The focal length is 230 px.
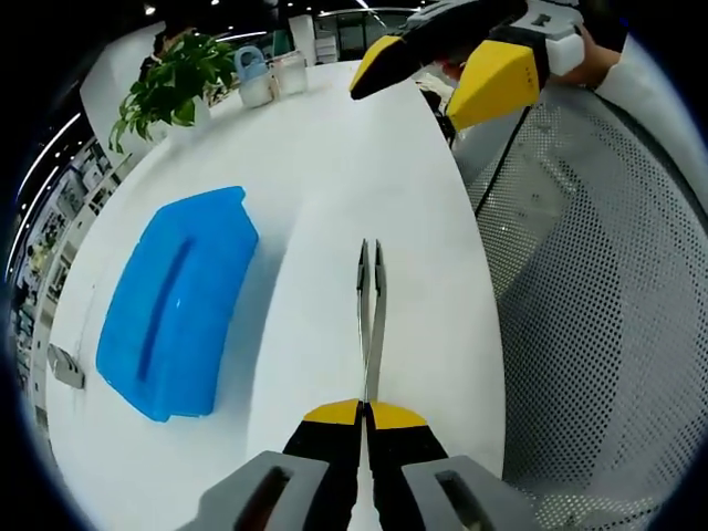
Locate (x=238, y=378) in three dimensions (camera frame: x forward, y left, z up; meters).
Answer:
(0.133, 0.087, -0.064)

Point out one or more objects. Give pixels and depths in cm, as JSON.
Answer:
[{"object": "blue container", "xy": [226, 237], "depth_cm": 13.8}, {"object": "tweezers", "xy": [378, 305], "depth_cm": 15.3}]

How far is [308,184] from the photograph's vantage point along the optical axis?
225mm

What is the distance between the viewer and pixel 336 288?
16.2cm

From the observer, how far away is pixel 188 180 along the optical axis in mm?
278

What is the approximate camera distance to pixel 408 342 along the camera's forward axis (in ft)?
0.46

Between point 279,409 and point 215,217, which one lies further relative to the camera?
point 215,217

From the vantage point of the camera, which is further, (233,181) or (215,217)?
(233,181)

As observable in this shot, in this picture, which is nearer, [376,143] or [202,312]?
[202,312]

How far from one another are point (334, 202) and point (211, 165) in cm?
27.4

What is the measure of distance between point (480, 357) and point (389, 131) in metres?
0.31

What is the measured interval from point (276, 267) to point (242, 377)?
88 millimetres

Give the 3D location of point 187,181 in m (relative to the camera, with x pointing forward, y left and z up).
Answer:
(0.277, 0.300, 0.172)

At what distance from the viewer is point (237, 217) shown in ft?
0.48

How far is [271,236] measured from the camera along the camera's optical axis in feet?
0.63

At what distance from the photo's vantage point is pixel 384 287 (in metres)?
0.16

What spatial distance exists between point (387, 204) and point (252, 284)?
0.13 meters

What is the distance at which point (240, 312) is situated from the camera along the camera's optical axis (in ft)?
0.52
